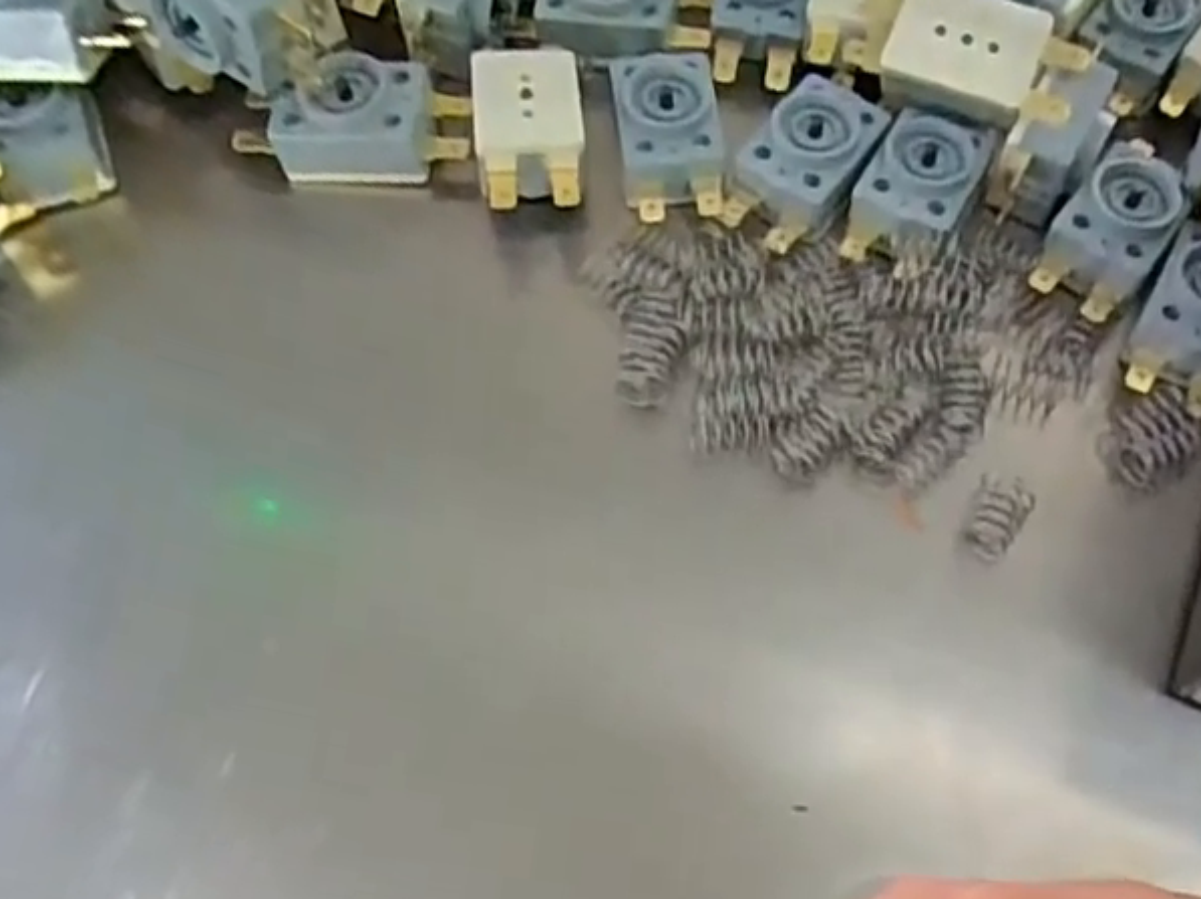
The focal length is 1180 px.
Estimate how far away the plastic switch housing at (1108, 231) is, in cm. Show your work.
Opposite edges: (1151, 147), (1038, 291)
True size ≈ 4.6 cm
Apparent size = √((1151 - 1038)² + (291 - 147)²) = 183 px
Distance = focal length · true size / apparent size = 1180 · 4.6 / 183 = 29.7 cm
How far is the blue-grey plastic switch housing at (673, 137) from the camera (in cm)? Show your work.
Opposite edges: (640, 55), (662, 220)
True size ≈ 4.3 cm
Apparent size = √((662 - 640)² + (220 - 55)²) = 166 px
Distance = focal length · true size / apparent size = 1180 · 4.3 / 166 = 30.6 cm
